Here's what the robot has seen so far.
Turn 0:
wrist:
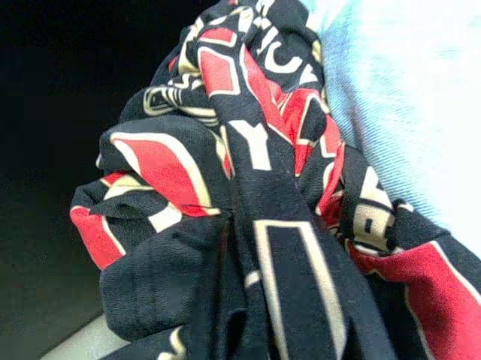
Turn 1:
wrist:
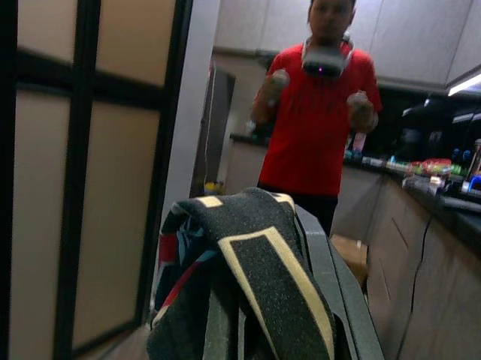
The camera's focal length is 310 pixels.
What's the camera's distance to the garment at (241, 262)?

0.068 m

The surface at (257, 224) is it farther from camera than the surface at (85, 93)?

no

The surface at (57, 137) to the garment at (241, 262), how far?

0.863 m

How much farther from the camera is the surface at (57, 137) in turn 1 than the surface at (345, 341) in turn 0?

0.720 m

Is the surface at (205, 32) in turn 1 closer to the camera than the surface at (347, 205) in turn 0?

no

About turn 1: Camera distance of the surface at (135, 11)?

0.878 m

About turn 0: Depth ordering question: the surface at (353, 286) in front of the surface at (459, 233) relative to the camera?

yes

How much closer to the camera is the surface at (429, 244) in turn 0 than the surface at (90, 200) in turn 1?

0.812 m

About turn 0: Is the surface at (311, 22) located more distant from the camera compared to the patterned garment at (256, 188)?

yes

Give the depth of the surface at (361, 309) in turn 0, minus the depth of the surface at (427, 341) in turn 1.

-0.732 m

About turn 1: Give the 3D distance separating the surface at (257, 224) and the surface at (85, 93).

0.878 m

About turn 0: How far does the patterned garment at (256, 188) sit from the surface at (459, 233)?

0.065 m

